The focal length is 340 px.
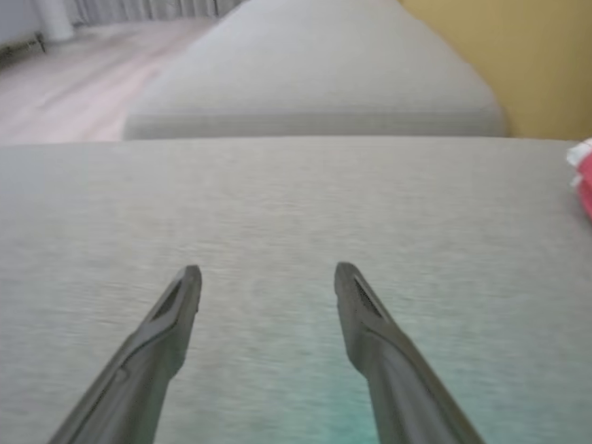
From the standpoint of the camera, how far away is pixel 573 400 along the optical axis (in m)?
0.121

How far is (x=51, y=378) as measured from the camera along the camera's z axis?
0.117m

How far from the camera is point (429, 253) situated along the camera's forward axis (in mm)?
178

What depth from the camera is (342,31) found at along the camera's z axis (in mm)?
665

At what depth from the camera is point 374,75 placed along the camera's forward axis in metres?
0.493

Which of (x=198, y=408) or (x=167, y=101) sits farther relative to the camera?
(x=167, y=101)

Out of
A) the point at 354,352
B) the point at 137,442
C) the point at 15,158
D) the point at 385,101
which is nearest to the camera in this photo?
the point at 137,442

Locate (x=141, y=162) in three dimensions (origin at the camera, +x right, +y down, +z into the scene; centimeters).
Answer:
(-12.3, -4.7, 26.0)

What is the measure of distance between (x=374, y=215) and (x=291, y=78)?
1.175 ft

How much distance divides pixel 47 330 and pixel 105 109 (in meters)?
1.581

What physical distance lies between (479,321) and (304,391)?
0.081 meters

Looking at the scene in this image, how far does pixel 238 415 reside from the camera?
4.39 inches

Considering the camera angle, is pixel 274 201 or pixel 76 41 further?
pixel 76 41

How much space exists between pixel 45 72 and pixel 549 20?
2488mm

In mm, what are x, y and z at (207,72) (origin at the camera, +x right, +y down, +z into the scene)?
(-138, -232, 527)

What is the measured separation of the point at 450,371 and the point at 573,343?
5.6 cm

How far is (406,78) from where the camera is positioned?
48.9 cm

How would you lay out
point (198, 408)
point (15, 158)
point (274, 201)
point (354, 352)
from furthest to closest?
point (15, 158) > point (274, 201) > point (198, 408) > point (354, 352)

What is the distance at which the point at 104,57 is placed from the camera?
215.9 cm

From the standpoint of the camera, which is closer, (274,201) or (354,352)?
(354,352)

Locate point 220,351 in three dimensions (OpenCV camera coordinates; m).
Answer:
(-0.030, 0.052, 0.130)

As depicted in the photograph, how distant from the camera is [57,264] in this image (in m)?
0.165

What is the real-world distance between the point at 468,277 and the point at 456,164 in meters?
0.121
